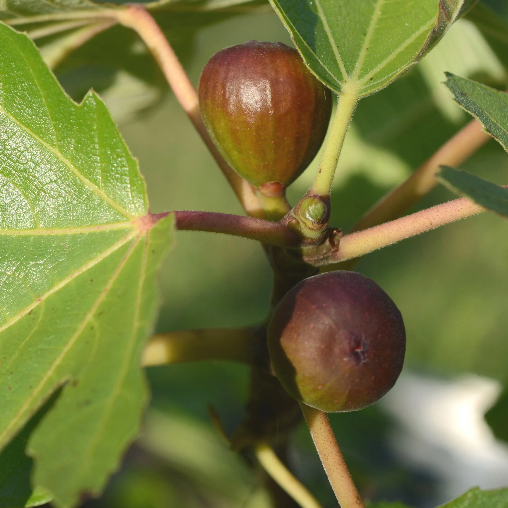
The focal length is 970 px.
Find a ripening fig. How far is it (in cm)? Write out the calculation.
Pixel: (264, 110)
Endpoints: (233, 46), (295, 178)
Apparent size = sqrt((295 - 233)^2 + (178 - 46)^2) = 146 px
Actual size: about 4.1 cm
Depth = focal length * actual size / apparent size = 970 * 4.1 / 146 = 27.2 cm
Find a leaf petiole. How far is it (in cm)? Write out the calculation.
Pixel: (237, 227)
Endpoints: (175, 216), (297, 237)
Apparent size = sqrt((297 - 175)^2 + (237 - 216)^2) = 124 px
Actual size: about 3.2 cm
Depth = focal length * actual size / apparent size = 970 * 3.2 / 124 = 25.0 cm
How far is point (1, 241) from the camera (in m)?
0.270
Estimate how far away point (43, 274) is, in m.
0.264
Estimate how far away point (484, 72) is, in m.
0.396
